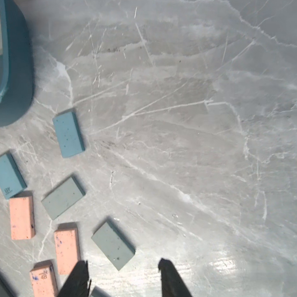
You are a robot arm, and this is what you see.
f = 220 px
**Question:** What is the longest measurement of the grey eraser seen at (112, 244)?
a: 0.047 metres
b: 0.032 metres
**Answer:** a

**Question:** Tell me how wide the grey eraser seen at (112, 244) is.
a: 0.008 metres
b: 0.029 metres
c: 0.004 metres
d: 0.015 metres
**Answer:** b

